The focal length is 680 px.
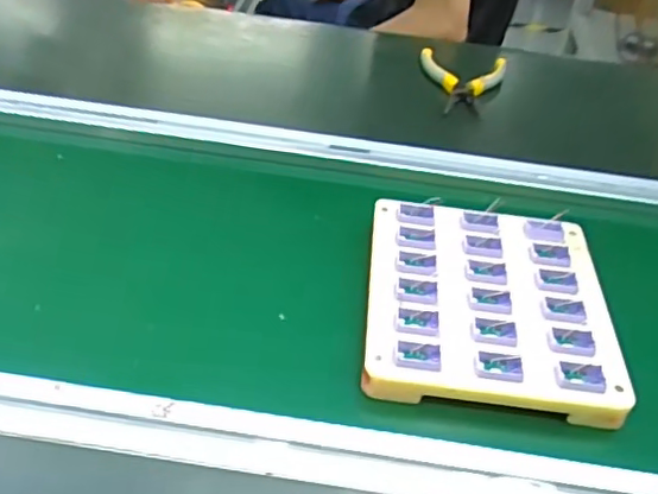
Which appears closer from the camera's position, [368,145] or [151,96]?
[368,145]

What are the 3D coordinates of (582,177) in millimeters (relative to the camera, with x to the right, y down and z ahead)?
(254, -70, 684)

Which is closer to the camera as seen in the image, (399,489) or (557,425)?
(399,489)

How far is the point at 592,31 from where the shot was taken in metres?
1.661

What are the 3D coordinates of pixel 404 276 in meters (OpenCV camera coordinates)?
(0.057, 0.022, 0.517)

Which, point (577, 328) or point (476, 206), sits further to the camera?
point (476, 206)

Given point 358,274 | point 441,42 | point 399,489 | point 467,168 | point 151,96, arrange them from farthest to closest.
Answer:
1. point 151,96
2. point 441,42
3. point 467,168
4. point 358,274
5. point 399,489

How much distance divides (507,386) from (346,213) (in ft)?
0.708

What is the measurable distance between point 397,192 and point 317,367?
0.551ft

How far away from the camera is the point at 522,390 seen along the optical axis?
44.8 cm

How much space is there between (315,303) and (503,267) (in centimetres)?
16.2

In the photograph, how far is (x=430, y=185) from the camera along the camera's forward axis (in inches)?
24.48

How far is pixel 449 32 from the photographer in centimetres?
99.8

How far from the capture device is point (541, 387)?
1.471 feet

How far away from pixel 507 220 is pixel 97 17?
2.984ft

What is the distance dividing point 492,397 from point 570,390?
0.054 m

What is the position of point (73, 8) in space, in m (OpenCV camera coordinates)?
(-0.447, -0.416, 1.190)

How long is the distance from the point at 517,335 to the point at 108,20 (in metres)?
0.989

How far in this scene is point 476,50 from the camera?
1.004 meters

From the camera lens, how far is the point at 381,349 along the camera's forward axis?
1.513ft

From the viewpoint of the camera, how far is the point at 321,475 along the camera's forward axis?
16.36 inches

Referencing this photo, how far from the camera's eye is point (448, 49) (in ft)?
3.318

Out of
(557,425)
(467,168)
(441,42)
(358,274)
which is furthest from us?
(441,42)
